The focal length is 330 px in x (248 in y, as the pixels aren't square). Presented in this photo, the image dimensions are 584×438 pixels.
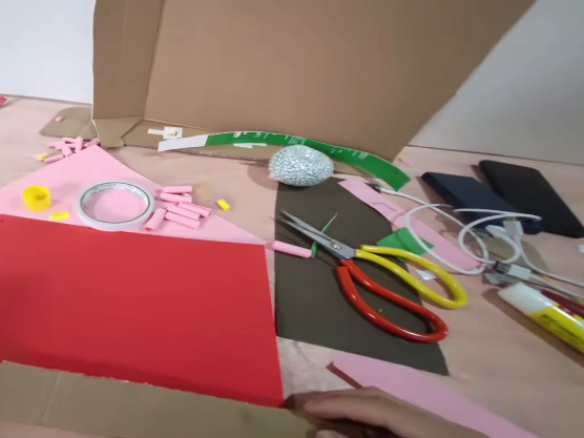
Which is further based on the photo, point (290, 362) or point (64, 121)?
point (64, 121)

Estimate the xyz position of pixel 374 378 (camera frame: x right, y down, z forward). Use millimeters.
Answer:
(55, 165, 346)

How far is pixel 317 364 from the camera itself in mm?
336

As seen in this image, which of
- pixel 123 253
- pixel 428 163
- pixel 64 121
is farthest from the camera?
pixel 428 163

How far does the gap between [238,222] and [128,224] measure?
132mm

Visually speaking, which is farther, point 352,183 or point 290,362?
point 352,183

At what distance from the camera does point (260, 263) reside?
37.1 centimetres

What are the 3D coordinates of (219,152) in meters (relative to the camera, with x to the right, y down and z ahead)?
(-0.100, -0.130, 0.499)

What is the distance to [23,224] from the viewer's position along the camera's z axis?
300mm

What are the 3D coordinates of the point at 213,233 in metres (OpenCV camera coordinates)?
(-0.083, 0.024, 0.380)

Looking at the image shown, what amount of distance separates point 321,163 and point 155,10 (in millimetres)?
345

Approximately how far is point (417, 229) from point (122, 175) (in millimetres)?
388

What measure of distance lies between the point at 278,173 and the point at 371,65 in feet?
0.722

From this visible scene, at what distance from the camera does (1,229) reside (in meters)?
0.285

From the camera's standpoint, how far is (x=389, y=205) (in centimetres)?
54.3

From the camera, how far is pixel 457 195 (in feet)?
1.910

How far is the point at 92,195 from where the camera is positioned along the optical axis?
35.6 cm

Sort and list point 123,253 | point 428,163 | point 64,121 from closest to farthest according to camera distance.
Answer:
point 123,253 < point 64,121 < point 428,163

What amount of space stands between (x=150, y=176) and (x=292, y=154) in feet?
0.637

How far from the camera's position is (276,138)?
21.52 inches

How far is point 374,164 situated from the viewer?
0.570 meters

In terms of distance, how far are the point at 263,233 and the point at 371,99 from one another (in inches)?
11.99
